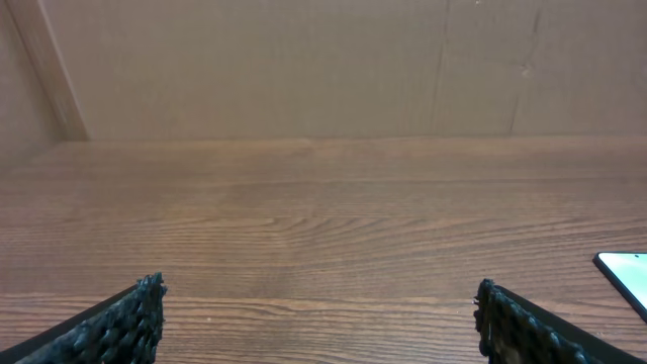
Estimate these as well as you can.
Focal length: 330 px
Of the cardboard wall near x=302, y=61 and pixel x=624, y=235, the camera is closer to pixel x=624, y=235.
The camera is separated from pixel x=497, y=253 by 33.9 centimeters.
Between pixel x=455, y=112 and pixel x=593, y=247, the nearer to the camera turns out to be pixel x=593, y=247.
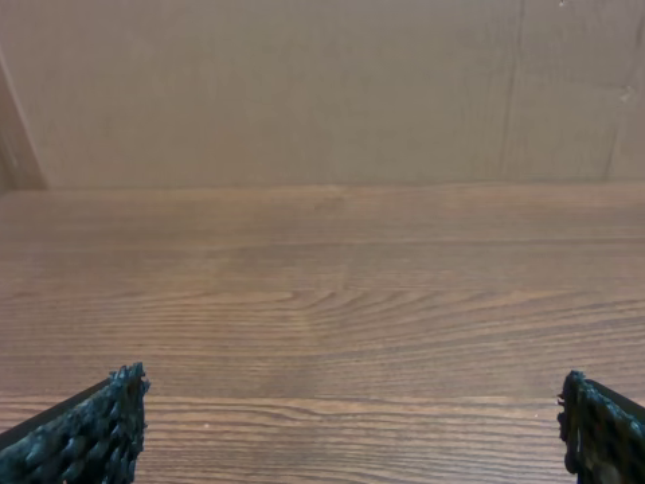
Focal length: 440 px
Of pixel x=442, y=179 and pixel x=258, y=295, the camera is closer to pixel x=258, y=295.
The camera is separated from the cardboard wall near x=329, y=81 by 56.0 centimeters.
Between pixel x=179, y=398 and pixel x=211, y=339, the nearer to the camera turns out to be pixel x=179, y=398.
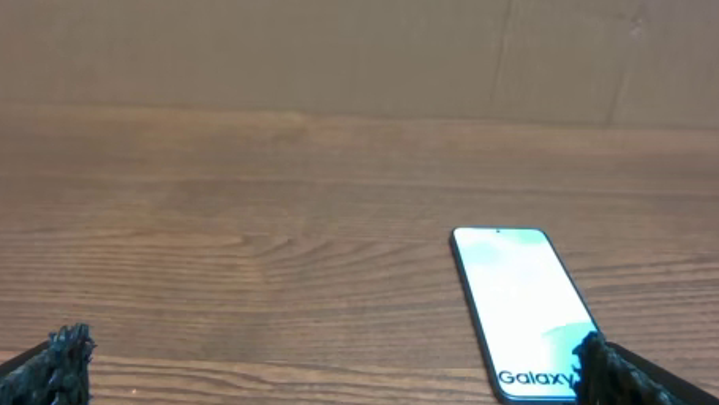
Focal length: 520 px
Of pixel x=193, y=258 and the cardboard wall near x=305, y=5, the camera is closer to pixel x=193, y=258.
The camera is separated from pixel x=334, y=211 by 43.7 centimeters.
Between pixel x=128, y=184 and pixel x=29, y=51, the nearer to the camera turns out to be pixel x=128, y=184.
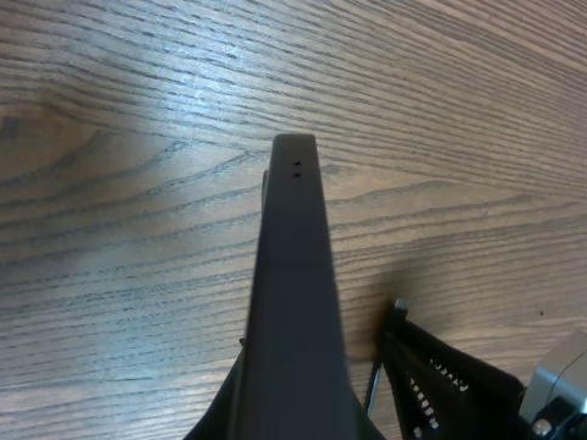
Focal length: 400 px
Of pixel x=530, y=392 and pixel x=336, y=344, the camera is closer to pixel x=336, y=344.
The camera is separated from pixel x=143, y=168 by 17.2 centimeters.
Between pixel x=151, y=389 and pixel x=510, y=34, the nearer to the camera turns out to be pixel x=151, y=389.
